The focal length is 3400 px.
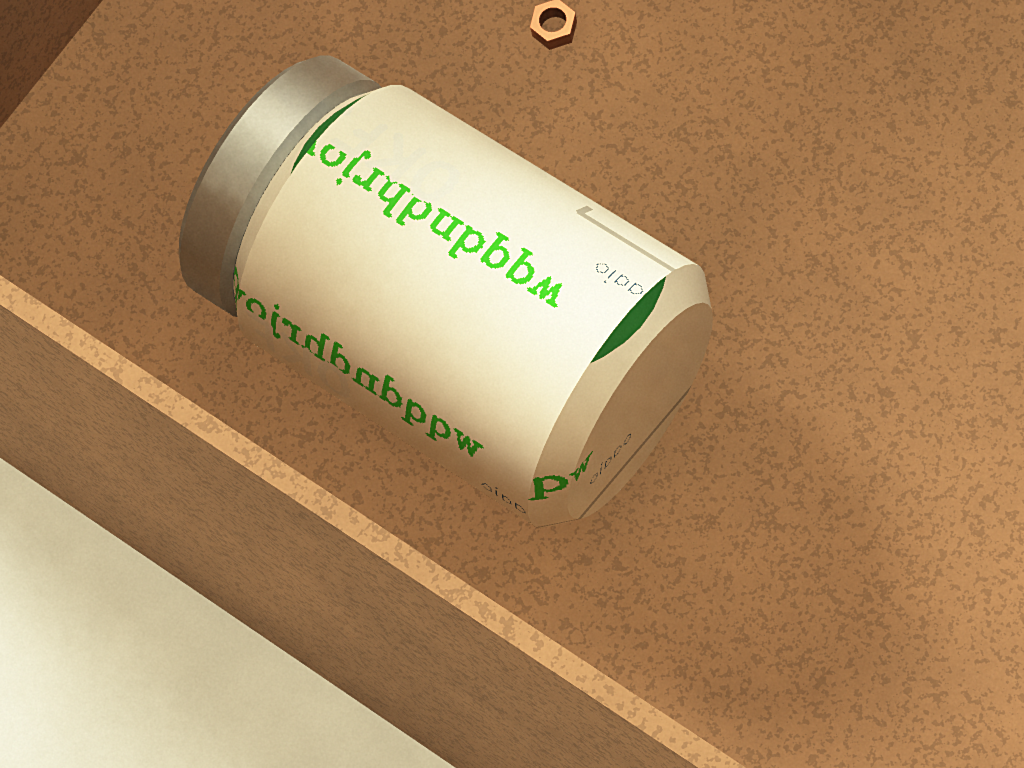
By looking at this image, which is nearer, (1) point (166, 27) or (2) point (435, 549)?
(2) point (435, 549)

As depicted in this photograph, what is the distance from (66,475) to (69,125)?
4.18 inches

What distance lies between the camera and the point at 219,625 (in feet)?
2.490

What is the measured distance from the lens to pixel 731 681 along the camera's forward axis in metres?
0.738

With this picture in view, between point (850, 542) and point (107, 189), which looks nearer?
point (850, 542)

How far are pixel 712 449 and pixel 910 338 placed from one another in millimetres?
51

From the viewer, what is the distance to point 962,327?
2.497 feet

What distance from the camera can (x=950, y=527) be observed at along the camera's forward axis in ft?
2.444

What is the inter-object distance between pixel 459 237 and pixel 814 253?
10.0cm

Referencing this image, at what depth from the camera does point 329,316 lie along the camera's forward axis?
719 mm

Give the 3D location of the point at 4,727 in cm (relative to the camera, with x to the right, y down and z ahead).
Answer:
(-11.3, 7.6, 75.6)

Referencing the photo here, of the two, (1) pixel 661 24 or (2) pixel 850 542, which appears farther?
(1) pixel 661 24

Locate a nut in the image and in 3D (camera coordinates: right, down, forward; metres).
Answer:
(552, 12), at (0.009, -0.087, 0.797)

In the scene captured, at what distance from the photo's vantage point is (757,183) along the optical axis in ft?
2.556

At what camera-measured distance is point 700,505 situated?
75.3 centimetres

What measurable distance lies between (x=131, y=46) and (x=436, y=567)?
268mm

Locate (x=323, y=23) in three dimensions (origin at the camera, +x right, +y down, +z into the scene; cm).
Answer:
(-4.5, -8.5, 80.6)

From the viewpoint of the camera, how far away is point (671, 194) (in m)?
0.780
